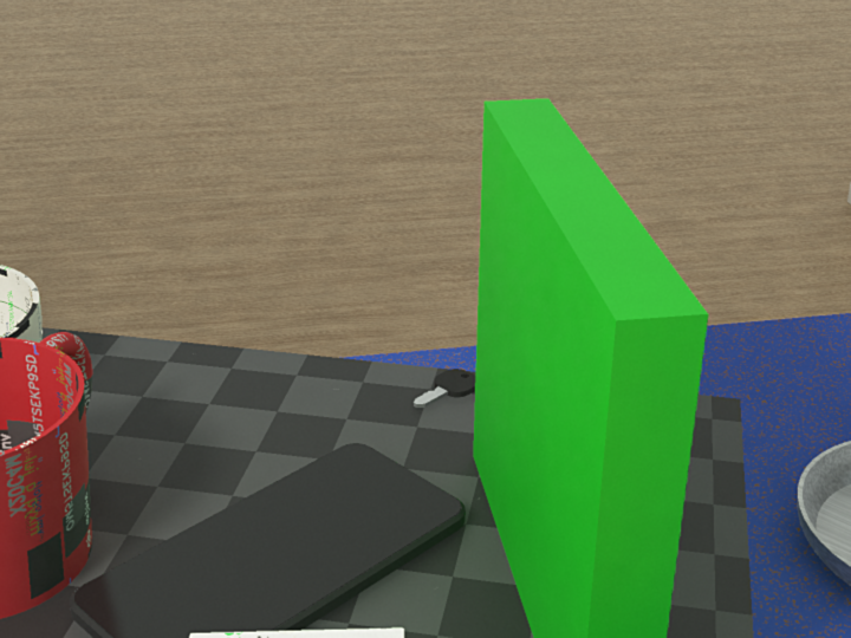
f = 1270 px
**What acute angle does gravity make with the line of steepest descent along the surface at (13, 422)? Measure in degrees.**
4

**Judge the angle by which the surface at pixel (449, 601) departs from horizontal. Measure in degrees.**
0

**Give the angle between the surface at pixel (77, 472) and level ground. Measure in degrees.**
86

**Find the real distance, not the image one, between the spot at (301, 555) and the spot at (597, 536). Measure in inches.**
6.4

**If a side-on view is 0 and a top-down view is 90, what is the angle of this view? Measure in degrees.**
29

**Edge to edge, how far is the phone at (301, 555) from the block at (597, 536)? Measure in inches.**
0.5

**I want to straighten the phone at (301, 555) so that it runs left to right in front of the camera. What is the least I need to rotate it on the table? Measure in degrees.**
45

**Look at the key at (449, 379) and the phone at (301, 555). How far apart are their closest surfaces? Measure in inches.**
1.8

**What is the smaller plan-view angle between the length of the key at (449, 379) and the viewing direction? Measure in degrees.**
44

